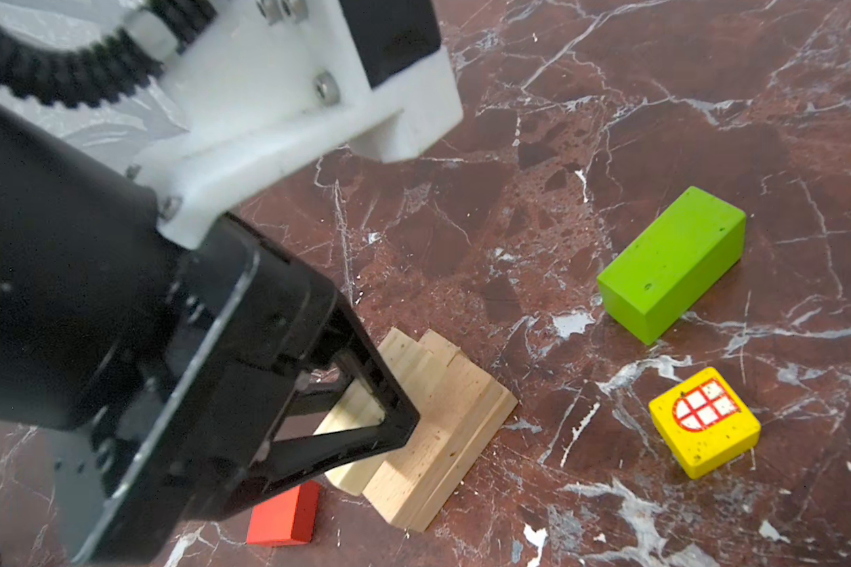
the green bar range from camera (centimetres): 20.0
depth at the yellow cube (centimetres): 17.4
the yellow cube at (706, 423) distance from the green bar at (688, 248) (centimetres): 7.2
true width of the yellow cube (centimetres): 3.1
